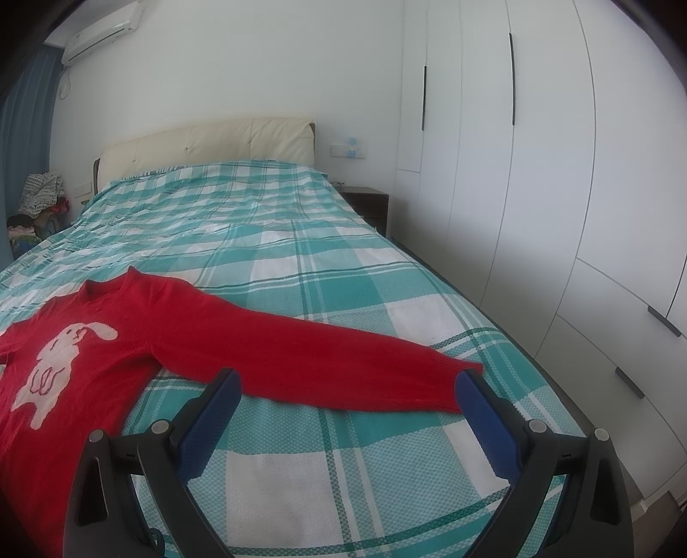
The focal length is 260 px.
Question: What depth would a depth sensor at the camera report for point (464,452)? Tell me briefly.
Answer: Somewhere near 0.164 m.

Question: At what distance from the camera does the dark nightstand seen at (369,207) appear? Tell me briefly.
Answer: It's 1.623 m away.

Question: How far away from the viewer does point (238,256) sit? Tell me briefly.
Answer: Somewhere near 0.471 m.

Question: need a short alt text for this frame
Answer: A robot gripper over a red long-sleeved top with a white animal print, laid out on a teal and white plaid bed.

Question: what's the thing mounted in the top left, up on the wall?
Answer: It's a white wall-mounted air conditioner.

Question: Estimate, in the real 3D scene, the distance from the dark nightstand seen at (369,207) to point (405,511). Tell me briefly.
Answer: roughly 1.655 m

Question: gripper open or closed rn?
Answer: Open

